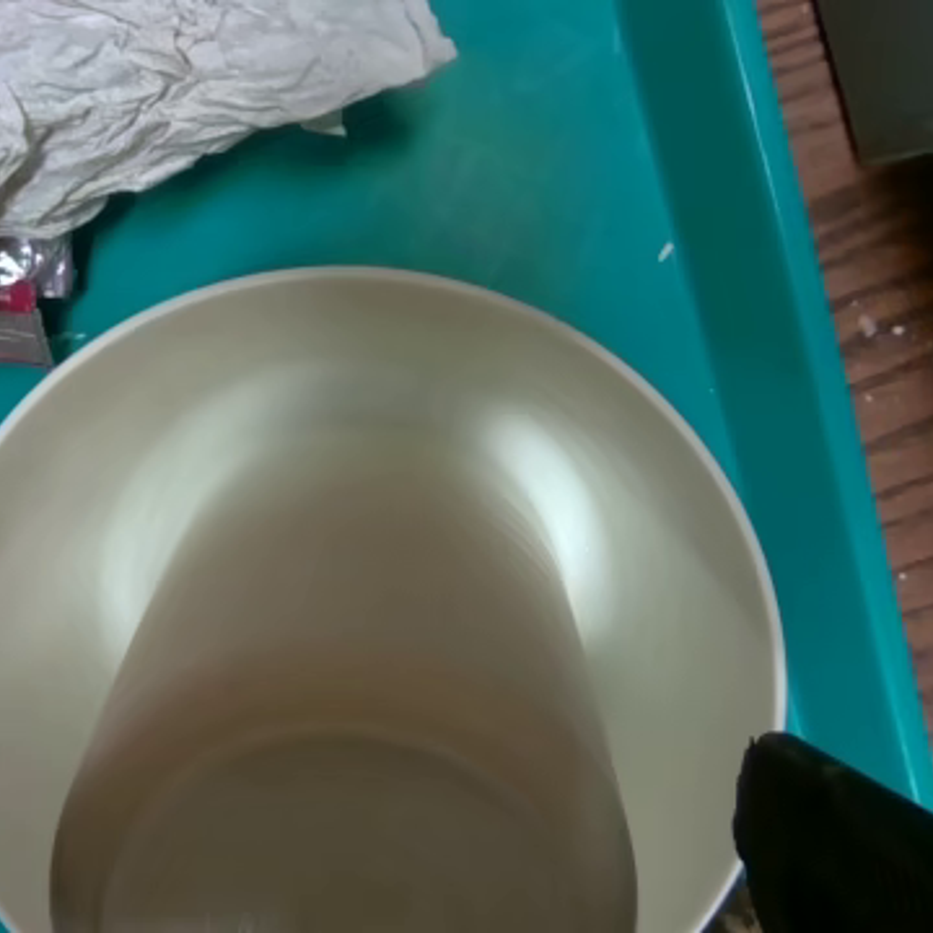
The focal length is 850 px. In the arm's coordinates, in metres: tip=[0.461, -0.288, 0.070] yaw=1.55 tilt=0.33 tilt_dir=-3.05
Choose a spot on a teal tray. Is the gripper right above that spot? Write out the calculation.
Teal tray: pixel (574, 177)
Where the gripper would land: (355, 766)
Gap right in the picture ≈ 0.033 m
Gap up in the picture ≈ 0.077 m
Picture right, in the arm's axes = (cos(yaw), sin(yaw)) = (cos(1.55), sin(1.55)) = (0.021, 1.000)
Picture up, in the arm's axes = (-sin(yaw), cos(yaw)) = (-1.000, 0.021)
Move = gap right × picture right + gap up × picture up = 0.033 × (0.021, 1.000) + 0.077 × (-1.000, 0.021) = (-0.076, 0.035) m
Goal = tip + move = (0.461, -0.288) + (-0.076, 0.035) = (0.385, -0.253) m
Distance to move = √((-0.076)² + 0.035²) = 0.084 m
Lined up (within 0.02 m)? 0.084 ≥ 0.02, so no
